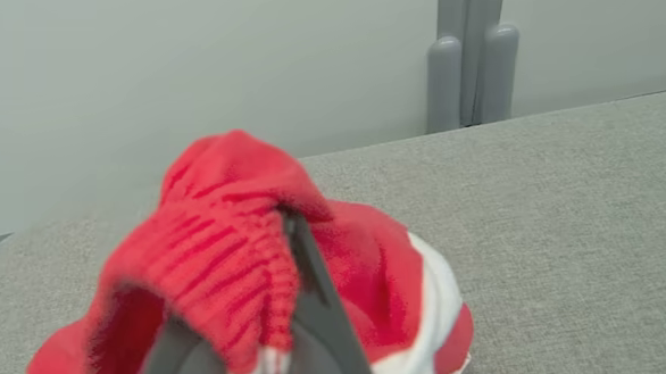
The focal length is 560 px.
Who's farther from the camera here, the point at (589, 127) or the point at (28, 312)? the point at (589, 127)
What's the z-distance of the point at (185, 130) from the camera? about 70.8cm
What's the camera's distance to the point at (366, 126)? about 77.6cm
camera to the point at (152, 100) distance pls about 67.0cm
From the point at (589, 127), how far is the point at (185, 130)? about 47.2cm
